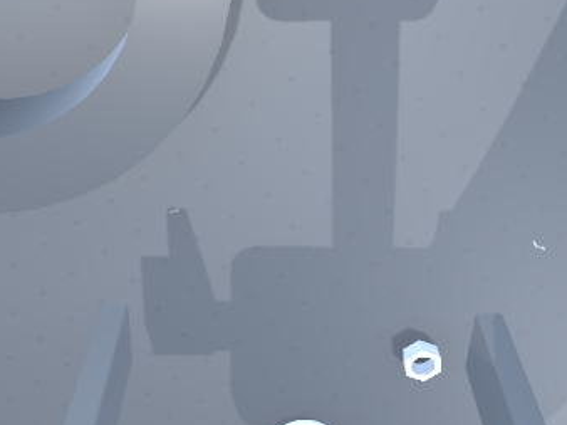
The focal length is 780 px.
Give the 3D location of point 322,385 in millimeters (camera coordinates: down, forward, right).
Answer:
(51, 231, 12)

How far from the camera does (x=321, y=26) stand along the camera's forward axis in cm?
17.8

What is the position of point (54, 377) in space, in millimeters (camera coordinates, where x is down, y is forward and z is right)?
(48, 225, -67)

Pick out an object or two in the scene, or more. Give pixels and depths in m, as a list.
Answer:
- nut [421,368]: 0.227 m

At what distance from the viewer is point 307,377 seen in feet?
0.75

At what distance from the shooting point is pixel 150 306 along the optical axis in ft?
0.70

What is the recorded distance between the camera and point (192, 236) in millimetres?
204

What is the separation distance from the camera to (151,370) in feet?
0.74

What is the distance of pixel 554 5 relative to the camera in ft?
0.58

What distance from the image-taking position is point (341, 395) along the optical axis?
0.23 meters

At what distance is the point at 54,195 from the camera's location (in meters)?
0.17
